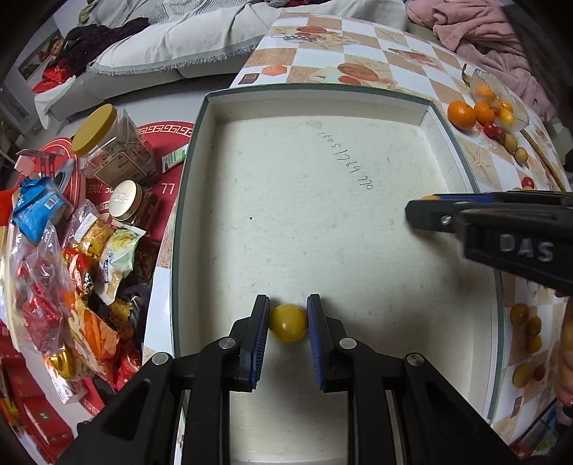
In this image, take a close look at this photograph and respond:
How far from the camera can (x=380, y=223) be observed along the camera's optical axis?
0.144 meters

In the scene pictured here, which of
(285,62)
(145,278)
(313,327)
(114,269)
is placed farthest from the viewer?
(145,278)

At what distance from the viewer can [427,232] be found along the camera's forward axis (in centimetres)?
14.2

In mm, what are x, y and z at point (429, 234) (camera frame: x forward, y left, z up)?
(142, -106, 7)

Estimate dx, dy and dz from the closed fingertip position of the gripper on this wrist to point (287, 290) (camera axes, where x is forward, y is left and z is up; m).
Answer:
(0.003, 0.001, 0.007)

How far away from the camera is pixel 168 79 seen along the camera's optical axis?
0.796m

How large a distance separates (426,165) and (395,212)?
0.067 metres

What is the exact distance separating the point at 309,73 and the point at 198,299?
257 mm

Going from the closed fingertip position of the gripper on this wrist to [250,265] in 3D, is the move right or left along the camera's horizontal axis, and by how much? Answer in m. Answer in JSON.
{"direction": "left", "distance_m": 0.024}

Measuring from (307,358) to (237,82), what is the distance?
280 millimetres

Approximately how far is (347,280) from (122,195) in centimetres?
38.0

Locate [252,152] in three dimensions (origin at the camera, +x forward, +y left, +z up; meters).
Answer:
(0.163, 0.028, 0.072)

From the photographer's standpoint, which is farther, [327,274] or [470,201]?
[327,274]

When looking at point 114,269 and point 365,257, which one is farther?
point 114,269

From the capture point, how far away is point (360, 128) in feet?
0.557

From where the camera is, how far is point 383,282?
0.437ft

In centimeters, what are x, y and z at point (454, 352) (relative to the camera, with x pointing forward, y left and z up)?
(11.7, -12.5, -8.2)

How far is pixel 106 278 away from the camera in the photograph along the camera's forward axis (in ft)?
0.800

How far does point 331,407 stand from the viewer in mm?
112

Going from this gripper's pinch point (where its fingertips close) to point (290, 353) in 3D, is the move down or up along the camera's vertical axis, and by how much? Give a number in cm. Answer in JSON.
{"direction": "down", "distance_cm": 3.2}

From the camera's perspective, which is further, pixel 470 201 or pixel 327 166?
pixel 327 166

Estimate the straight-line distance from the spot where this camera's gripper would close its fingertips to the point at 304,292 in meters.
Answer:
0.012

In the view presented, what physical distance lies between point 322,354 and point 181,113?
125.4 centimetres

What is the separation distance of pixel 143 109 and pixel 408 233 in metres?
1.517

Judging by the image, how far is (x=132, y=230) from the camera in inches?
11.00

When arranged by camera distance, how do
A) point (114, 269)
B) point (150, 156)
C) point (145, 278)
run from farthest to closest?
point (150, 156), point (145, 278), point (114, 269)

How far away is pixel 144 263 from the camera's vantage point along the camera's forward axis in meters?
0.298
